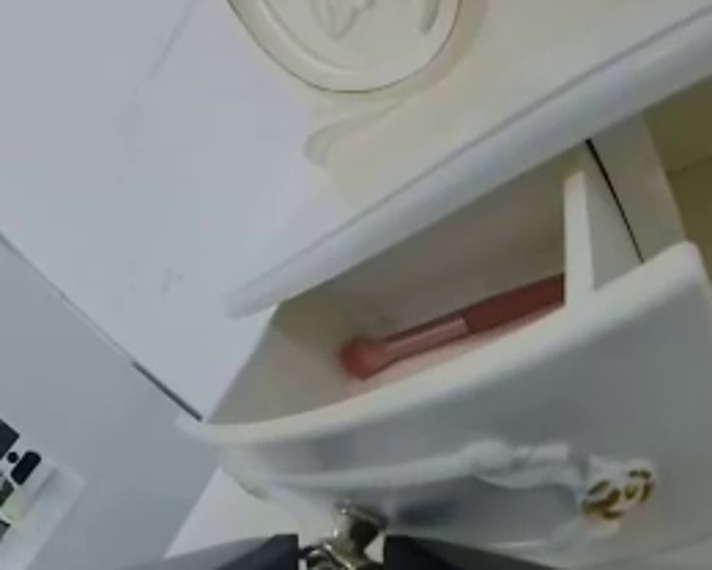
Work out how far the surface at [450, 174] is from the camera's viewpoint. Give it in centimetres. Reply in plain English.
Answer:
The z-distance from the camera to the surface at [450, 174] is 9.6 cm.
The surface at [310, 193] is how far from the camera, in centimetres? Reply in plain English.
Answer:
From the lens, the surface at [310, 193] is about 32.2 cm away.
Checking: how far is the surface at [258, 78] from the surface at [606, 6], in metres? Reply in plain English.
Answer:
Between the surface at [258, 78] and the surface at [606, 6], the distance is 0.214 m.
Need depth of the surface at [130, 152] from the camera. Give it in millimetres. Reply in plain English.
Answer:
Looking through the camera, the surface at [130, 152] is about 372 mm away.
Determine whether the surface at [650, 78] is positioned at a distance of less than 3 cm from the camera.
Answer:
No
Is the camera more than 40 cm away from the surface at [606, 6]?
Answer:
No
